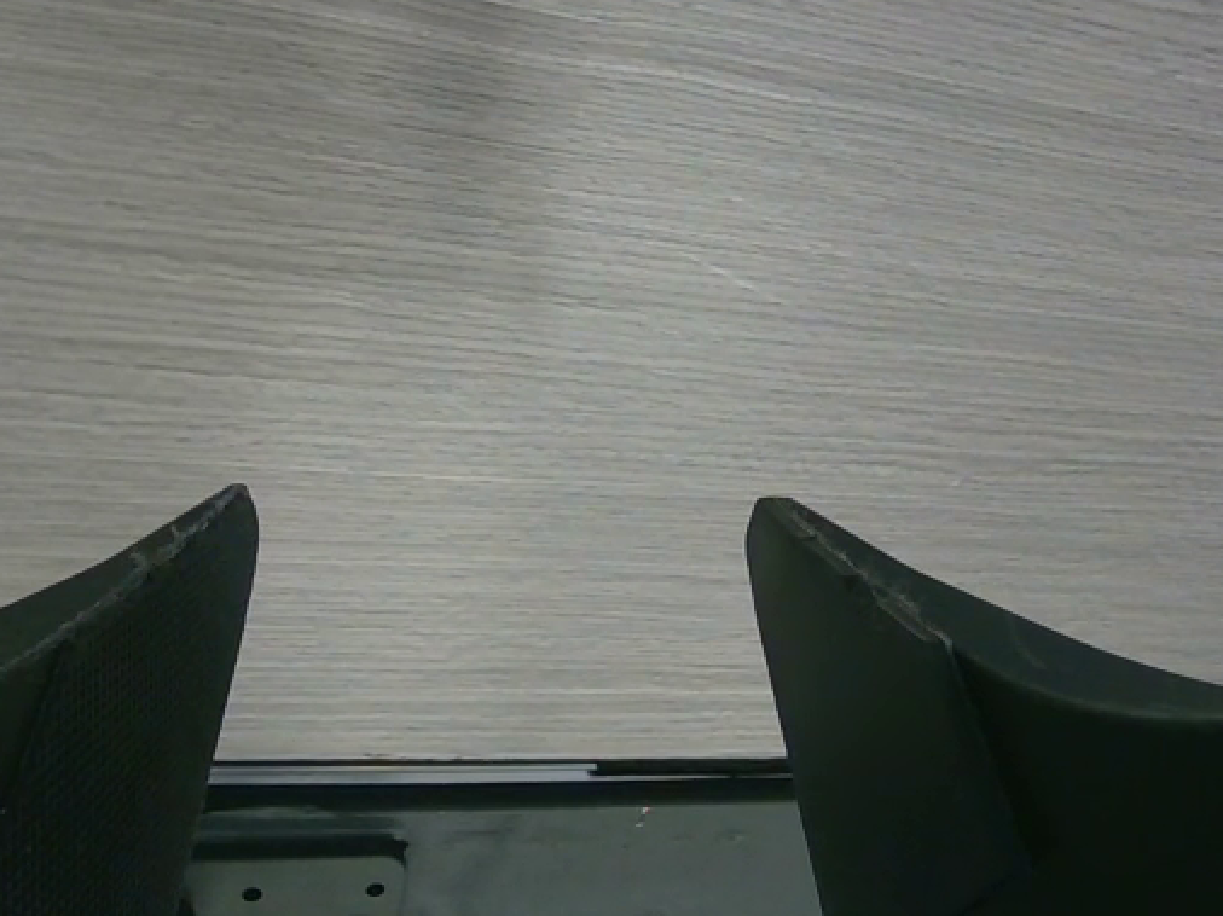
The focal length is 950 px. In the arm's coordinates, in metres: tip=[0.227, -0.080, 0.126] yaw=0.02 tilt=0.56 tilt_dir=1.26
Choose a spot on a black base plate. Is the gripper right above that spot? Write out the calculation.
Black base plate: pixel (530, 871)
Spot straight below the gripper: (428, 317)
Gap right in the picture ≈ 0.030 m
Gap up in the picture ≈ -0.209 m
Picture right, in the arm's axes = (cos(yaw), sin(yaw)) = (cos(0.02), sin(0.02)) = (1.000, 0.020)
Picture up, in the arm's axes = (-sin(yaw), cos(yaw)) = (-0.020, 1.000)
Move = gap right × picture right + gap up × picture up = 0.030 × (1.000, 0.020) + (-0.209) × (-0.020, 1.000) = (0.034, -0.208) m
Goal = tip + move = (0.227, -0.080) + (0.034, -0.208) = (0.261, -0.288) m
Distance to move = √(0.034² + (-0.208)²) = 0.211 m
Lined up (within 0.02 m)? 0.211 ≥ 0.02, so no
